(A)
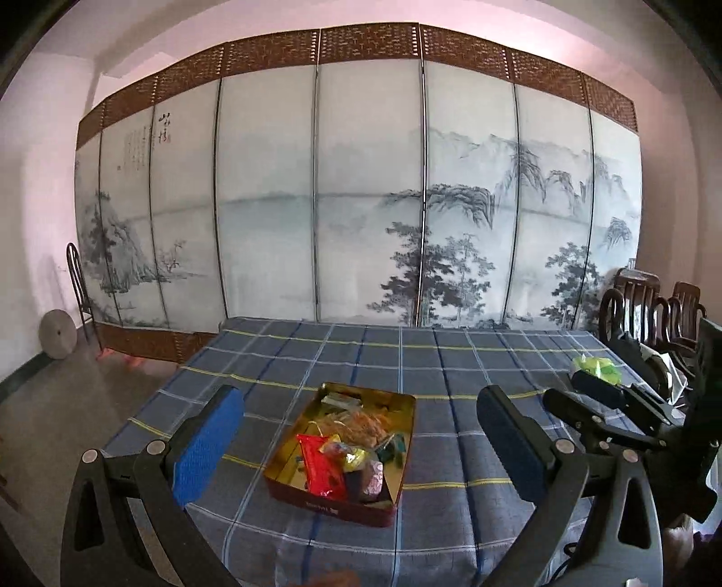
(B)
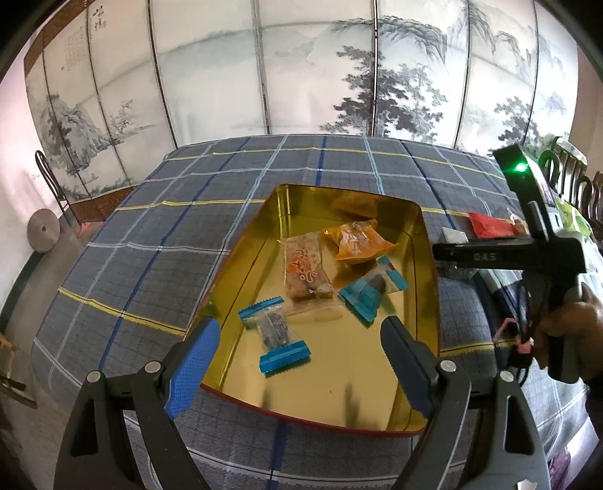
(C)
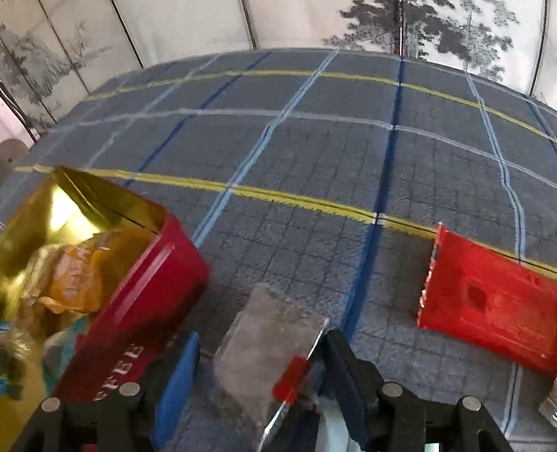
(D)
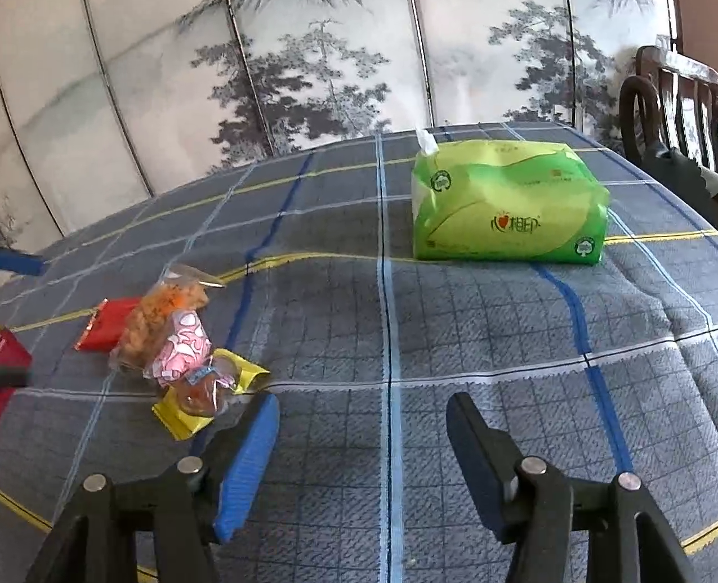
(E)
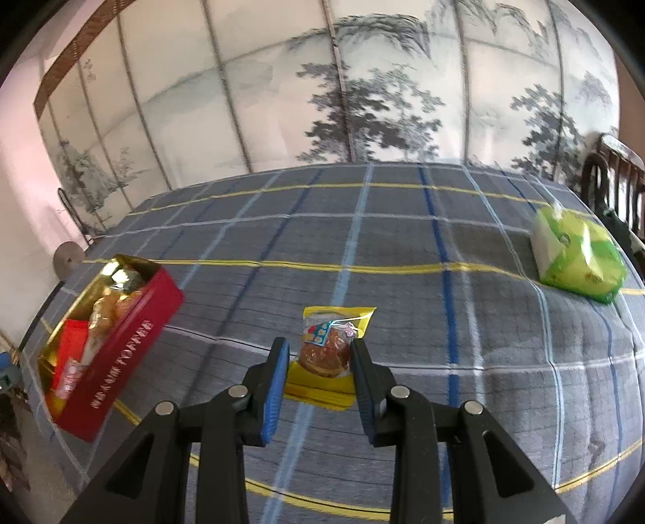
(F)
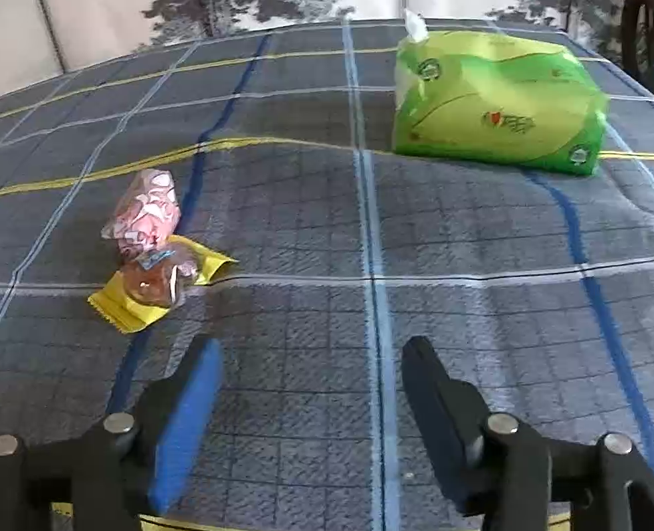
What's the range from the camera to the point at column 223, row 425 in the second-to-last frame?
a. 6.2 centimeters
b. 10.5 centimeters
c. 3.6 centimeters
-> a.
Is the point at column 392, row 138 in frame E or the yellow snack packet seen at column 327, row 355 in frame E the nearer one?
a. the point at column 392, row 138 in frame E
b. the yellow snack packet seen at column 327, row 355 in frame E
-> b.
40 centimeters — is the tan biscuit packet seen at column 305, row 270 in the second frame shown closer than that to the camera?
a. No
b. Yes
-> b.
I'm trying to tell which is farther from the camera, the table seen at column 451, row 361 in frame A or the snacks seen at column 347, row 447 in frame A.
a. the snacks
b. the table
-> b.
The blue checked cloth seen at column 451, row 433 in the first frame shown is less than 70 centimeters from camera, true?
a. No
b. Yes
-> b.
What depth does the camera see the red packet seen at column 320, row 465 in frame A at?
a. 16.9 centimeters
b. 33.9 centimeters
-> b.
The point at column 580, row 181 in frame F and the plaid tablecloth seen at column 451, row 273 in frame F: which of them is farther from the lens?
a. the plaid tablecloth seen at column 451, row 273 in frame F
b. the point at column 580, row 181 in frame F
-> b.
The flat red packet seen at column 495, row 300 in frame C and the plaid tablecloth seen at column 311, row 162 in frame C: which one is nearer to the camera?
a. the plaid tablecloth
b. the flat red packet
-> b.
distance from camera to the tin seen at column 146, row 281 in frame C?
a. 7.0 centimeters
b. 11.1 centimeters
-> b.
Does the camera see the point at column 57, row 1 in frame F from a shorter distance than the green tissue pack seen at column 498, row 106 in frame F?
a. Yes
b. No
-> b.
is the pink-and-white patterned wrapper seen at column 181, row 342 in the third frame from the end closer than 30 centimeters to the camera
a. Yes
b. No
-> a.
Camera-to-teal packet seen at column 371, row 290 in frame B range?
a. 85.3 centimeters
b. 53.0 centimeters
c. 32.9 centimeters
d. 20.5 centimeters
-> d.
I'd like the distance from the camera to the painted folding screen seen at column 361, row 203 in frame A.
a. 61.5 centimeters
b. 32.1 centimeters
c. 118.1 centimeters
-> c.
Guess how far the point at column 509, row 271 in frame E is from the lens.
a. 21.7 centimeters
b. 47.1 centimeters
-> a.
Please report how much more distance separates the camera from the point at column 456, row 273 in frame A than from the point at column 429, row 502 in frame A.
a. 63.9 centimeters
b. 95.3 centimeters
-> b.
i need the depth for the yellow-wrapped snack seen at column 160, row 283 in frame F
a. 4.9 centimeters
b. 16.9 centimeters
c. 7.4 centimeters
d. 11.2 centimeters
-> b.
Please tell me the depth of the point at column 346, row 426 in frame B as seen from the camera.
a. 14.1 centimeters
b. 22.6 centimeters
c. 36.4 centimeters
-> a.
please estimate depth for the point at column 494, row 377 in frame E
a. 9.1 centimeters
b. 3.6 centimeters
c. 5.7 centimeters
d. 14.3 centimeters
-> d.
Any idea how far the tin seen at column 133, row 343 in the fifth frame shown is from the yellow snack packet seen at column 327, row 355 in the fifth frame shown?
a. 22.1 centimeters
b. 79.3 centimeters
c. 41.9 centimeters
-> a.
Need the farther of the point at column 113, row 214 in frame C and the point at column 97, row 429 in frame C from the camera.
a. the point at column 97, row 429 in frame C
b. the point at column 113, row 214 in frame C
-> b.
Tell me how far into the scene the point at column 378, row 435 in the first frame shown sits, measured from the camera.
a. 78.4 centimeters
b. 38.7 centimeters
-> b.
